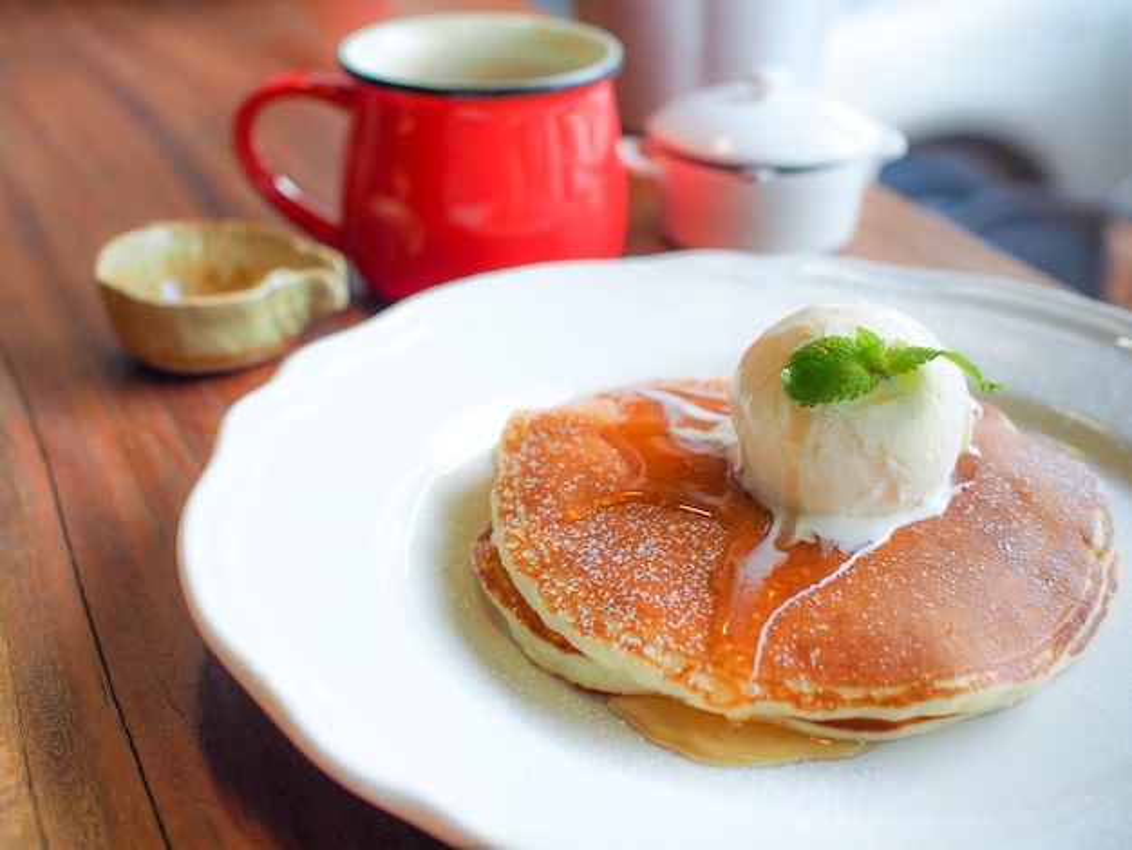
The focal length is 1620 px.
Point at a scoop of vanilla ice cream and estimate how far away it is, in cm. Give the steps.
Position in the image: (856, 431)
Endpoints: (733, 416), (971, 427)
Size in pixels = √((971 - 733)² + (427 - 416)²) = 238 px
Actual size ≈ 5.5 cm
Distance = focal length × actual size / size in pixels = 1620 × 5.5 / 238 = 37.4 cm
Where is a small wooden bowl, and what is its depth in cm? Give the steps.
Position in the image: (216, 292)
Endpoints: (102, 295), (348, 286)
Size in pixels = √((348 - 102)² + (295 - 286)²) = 246 px
Actual size ≈ 7.0 cm
Distance = focal length × actual size / size in pixels = 1620 × 7.0 / 246 = 46.1 cm
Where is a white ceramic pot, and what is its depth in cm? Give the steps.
Position in the image: (760, 167)
Endpoints: (626, 163), (897, 156)
Size in pixels = √((897 - 626)² + (163 - 156)²) = 271 px
Actual size ≈ 8.4 cm
Distance = focal length × actual size / size in pixels = 1620 × 8.4 / 271 = 50.2 cm
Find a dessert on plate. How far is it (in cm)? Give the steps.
Position in the image: (798, 547)
Endpoints: (472, 552), (1113, 541)
Size in pixels = √((1113 - 472)² + (552 - 541)²) = 641 px
Actual size ≈ 14.4 cm
Distance = focal length × actual size / size in pixels = 1620 × 14.4 / 641 = 36.4 cm
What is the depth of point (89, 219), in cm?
55.2
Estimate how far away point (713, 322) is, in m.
0.449
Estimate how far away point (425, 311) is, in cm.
43.3
